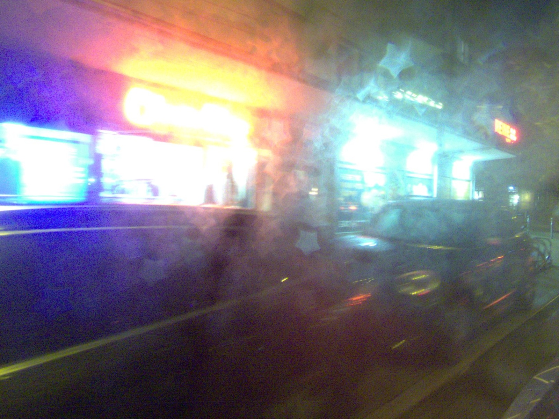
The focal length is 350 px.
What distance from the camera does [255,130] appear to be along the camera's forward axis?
834 centimetres

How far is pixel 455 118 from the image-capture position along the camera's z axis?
588 inches

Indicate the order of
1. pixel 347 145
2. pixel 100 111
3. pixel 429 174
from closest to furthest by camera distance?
pixel 100 111
pixel 347 145
pixel 429 174

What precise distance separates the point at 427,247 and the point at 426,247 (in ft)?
0.11

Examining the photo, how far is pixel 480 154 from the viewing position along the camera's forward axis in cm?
1627

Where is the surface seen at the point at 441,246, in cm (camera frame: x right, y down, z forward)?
(175, 38, 382)

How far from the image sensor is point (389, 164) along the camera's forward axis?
40.4ft

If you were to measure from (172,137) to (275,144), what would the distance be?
261 centimetres

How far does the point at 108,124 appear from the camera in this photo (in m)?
6.26

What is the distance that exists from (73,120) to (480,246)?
6277mm

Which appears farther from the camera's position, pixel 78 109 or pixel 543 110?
pixel 543 110

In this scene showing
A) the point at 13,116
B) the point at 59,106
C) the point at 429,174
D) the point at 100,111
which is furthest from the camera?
the point at 429,174

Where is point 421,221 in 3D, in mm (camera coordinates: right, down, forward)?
(2183, 184, 5431)

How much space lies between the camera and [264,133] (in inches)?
336

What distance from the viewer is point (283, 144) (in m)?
8.96

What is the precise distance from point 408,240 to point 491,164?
144ft

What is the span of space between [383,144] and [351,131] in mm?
1893

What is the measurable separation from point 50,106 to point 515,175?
146 feet

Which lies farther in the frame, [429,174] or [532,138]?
[532,138]

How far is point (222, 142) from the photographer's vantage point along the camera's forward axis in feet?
27.1

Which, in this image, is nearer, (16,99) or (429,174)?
(16,99)

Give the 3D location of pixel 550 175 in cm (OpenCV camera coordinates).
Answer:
(3222, -387, 4253)

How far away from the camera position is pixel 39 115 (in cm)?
541
